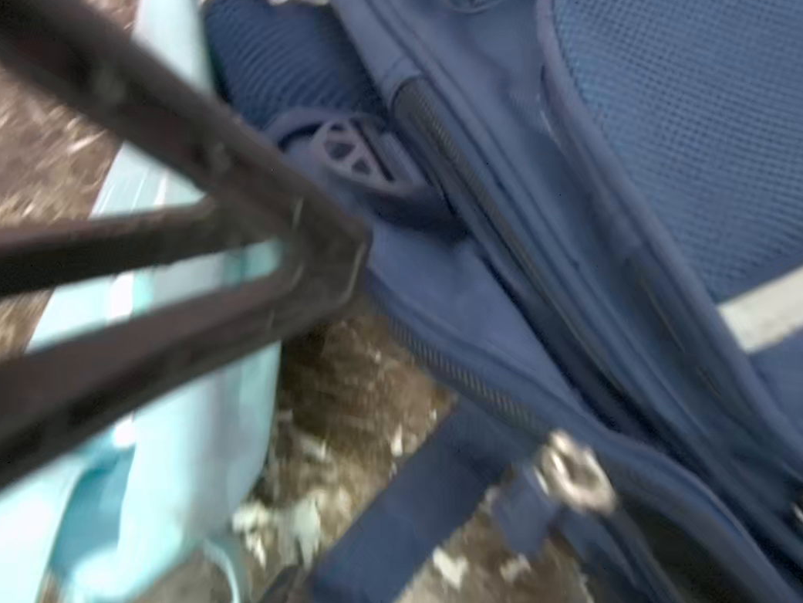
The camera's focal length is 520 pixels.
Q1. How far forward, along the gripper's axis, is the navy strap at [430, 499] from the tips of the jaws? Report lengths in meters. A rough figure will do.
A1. Estimated 0.05 meters.

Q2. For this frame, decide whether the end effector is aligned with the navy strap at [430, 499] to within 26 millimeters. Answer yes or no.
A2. no

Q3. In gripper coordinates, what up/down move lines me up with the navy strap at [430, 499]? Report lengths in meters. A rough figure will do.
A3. Shift 0.05 meters down.

